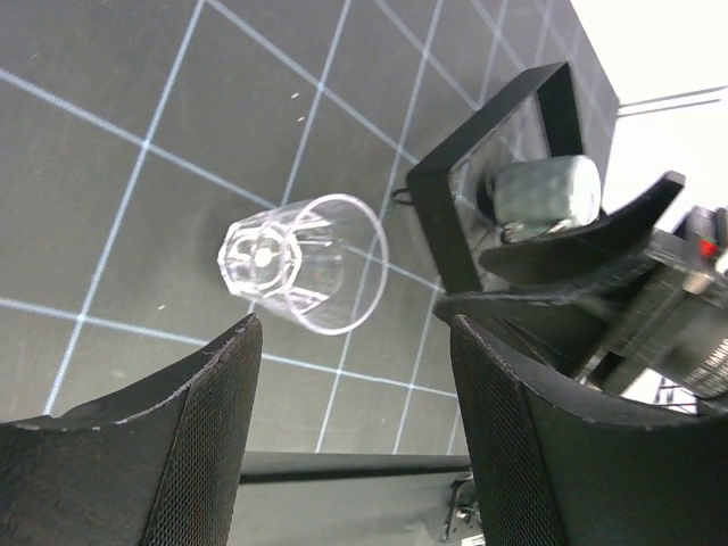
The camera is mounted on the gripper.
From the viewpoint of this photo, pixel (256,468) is 343 millimeters away.
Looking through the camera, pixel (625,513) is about 58 millimeters away.
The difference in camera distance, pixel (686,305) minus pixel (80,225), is -69 millimeters.
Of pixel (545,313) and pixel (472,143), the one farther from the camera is pixel (472,143).
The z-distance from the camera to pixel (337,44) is 366 millimeters.
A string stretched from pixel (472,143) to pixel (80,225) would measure 310 millimeters.
